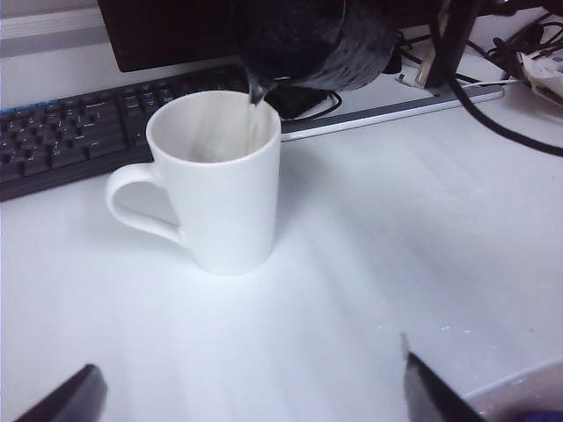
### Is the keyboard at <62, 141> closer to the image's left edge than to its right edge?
yes

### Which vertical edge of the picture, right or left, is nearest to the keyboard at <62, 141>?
left

